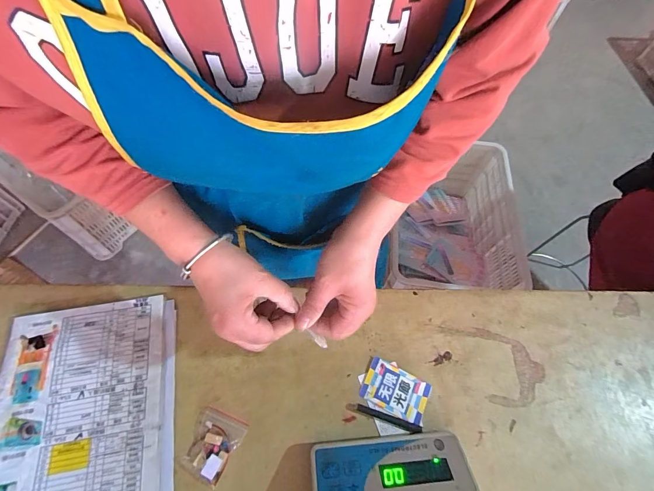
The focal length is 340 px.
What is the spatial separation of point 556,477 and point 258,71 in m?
0.570

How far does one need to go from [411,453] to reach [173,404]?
316 millimetres

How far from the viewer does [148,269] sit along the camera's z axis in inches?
50.90

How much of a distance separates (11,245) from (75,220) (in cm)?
48.0

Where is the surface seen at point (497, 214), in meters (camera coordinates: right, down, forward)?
(0.636, -0.116, 1.248)

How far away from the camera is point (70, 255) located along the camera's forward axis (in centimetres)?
137.5

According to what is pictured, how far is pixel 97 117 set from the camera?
0.187 m

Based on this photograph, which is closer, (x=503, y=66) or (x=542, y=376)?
(x=503, y=66)

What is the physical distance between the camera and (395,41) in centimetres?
16.8

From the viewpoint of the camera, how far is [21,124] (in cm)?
26.5

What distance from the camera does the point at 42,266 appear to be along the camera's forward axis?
1.334m

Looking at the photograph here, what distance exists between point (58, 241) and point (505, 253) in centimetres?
176.0

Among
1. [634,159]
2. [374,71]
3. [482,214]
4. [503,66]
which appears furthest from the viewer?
[634,159]

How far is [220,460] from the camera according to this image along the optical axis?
0.414 metres

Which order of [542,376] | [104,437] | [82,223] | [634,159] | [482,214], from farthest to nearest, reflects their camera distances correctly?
[634,159], [482,214], [82,223], [542,376], [104,437]

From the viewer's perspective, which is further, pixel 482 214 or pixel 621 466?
pixel 482 214

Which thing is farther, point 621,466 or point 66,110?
point 621,466

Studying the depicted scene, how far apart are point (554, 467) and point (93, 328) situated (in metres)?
0.663

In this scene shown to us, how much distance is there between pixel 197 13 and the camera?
0.151 m

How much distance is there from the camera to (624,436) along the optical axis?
46.1 cm

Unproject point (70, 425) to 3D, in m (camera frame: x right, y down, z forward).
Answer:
(-0.332, 0.233, 0.435)

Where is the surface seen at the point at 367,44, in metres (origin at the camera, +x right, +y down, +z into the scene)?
(0.020, -0.101, 0.168)

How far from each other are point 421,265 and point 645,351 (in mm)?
744
